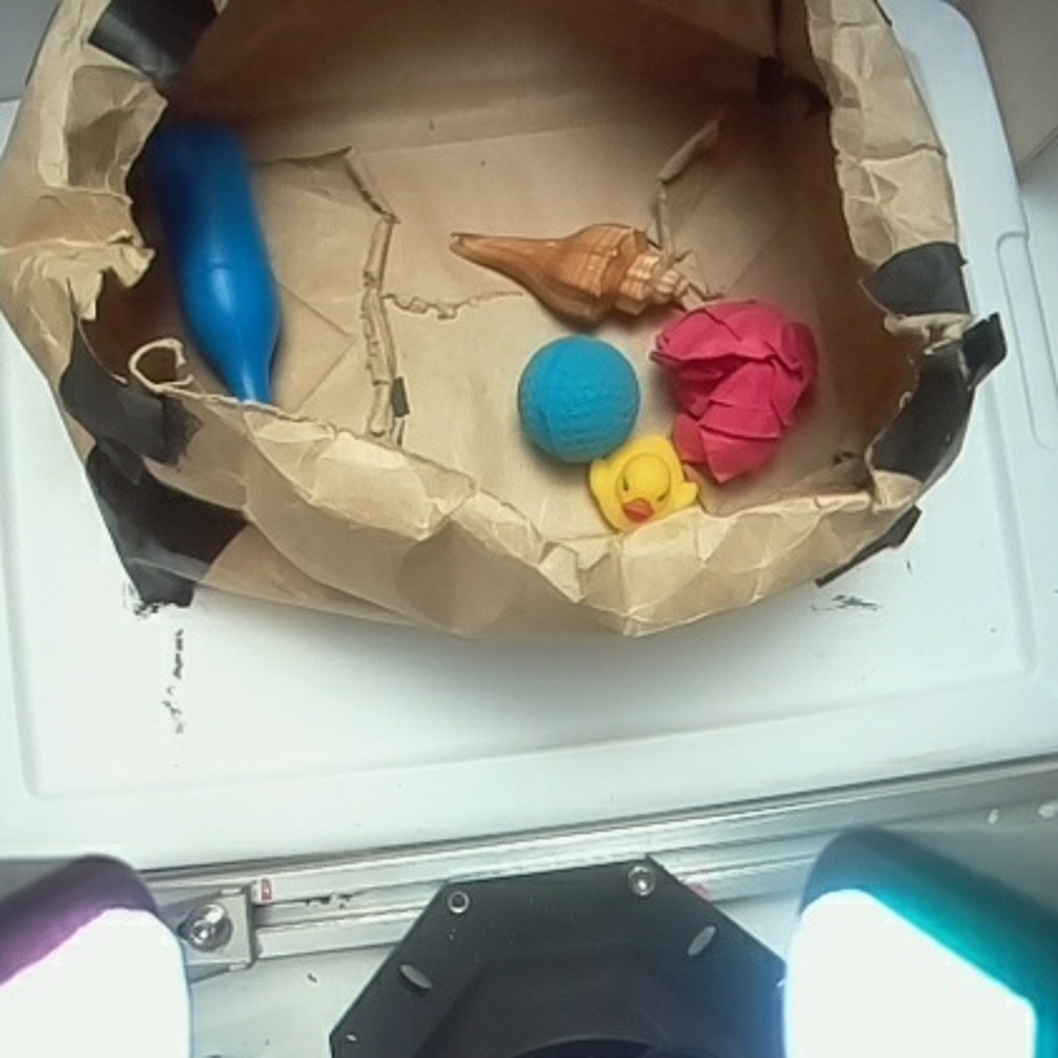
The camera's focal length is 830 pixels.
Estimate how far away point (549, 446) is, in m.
0.280
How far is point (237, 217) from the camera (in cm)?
28.7
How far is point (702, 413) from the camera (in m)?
0.270
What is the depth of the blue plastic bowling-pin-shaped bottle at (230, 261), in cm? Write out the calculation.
Actual size ≈ 3.3 cm
Edges: (175, 273), (268, 254)
Size in the image = sqrt((268 - 175)^2 + (273 - 254)^2) = 95 px
Distance from the camera = focal length * actual size / size in the image = 830 * 3.3 / 95 = 28.8 cm
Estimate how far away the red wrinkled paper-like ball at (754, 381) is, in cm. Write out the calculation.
Actual size ≈ 4.7 cm
Edges: (674, 405), (816, 364)
Size in the image = sqrt((816 - 674)^2 + (405 - 364)^2) = 148 px
Distance from the camera = focal length * actual size / size in the image = 830 * 4.7 / 148 = 26.4 cm
